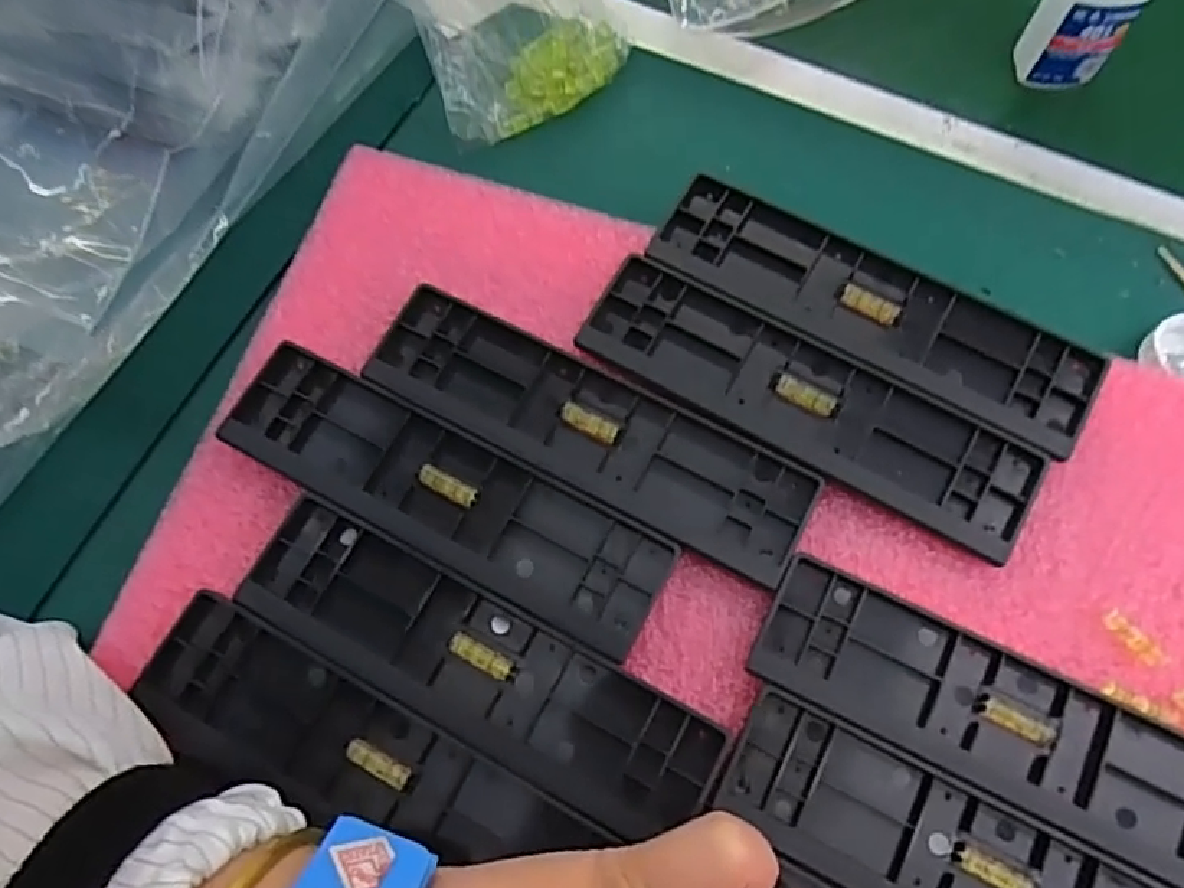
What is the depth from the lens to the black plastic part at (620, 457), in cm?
28.5
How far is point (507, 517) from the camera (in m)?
0.275
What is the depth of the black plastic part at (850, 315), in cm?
29.8
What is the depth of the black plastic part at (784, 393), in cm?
28.5
